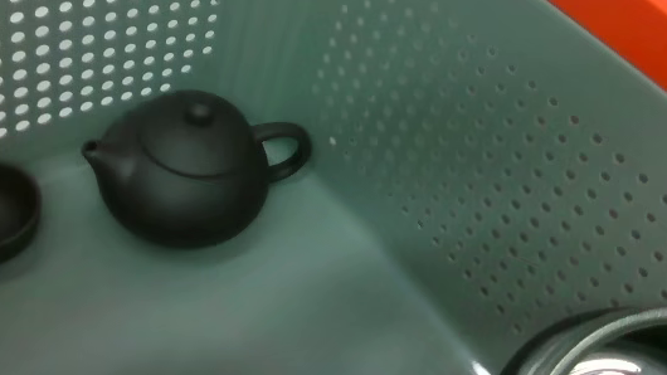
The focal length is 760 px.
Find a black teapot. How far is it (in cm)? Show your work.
Position in the image: (184, 170)
Endpoints: (155, 99), (247, 225)
Span in the image = sqrt((247 - 155)^2 + (225 - 99)^2) = 156 px
Real span: about 7.3 cm
Distance from the camera = focal length * real span / span in the image = 760 * 7.3 / 156 = 35.6 cm
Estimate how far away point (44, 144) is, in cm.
35.3
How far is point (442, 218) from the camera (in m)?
0.348
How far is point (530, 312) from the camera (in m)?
0.324
